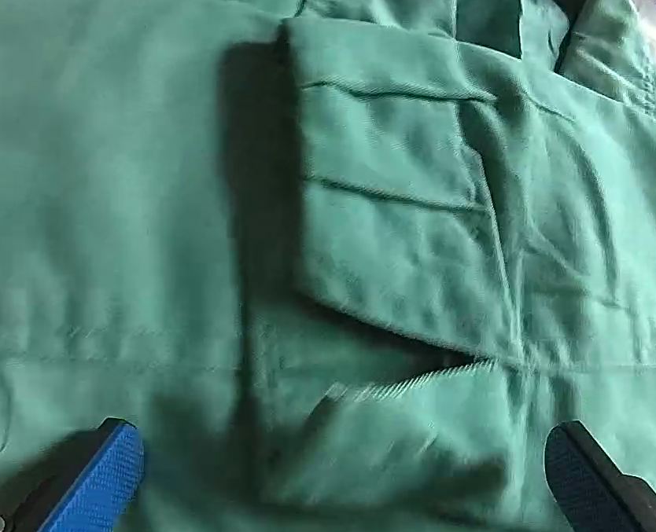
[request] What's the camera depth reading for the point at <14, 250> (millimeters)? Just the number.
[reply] 99
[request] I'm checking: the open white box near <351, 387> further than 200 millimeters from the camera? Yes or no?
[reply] no open white box in this image
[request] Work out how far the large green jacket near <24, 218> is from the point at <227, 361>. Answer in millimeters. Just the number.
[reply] 62
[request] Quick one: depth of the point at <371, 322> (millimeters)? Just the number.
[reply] 117
